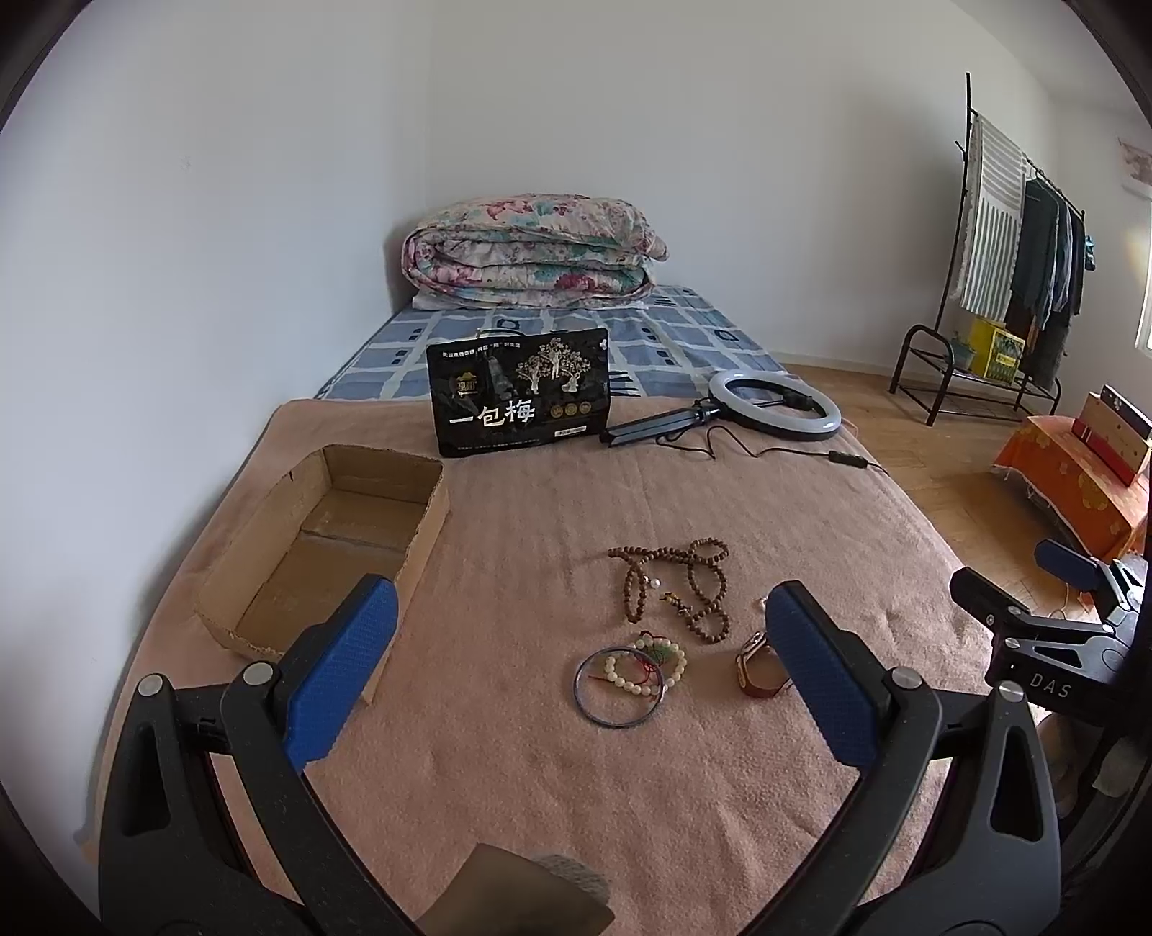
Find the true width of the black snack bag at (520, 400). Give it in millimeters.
149
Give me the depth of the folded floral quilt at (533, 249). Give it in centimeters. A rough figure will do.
114
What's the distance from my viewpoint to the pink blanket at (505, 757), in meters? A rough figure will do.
0.26
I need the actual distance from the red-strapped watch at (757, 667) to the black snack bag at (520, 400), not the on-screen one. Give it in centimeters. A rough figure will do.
42
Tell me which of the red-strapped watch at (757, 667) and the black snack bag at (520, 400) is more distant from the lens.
black snack bag
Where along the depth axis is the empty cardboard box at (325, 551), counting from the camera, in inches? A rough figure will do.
16
